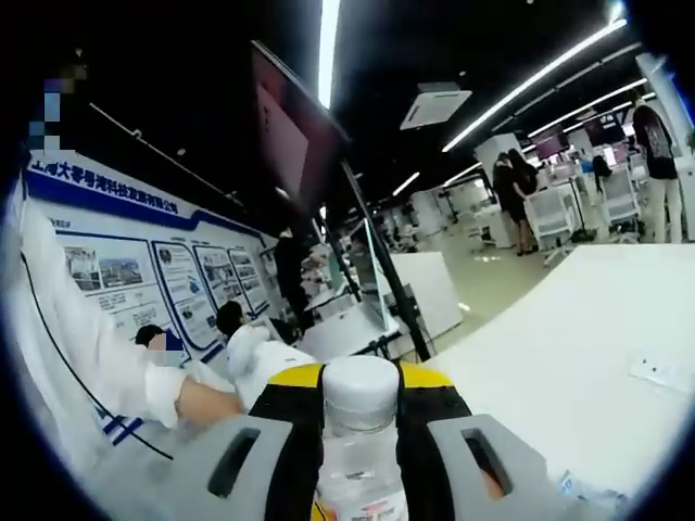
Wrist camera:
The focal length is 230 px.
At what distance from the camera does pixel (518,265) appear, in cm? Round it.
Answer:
267
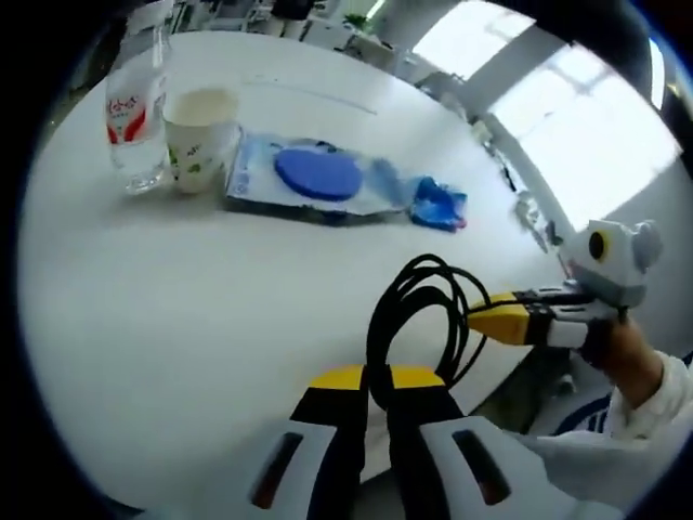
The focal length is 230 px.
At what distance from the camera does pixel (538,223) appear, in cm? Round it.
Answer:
100
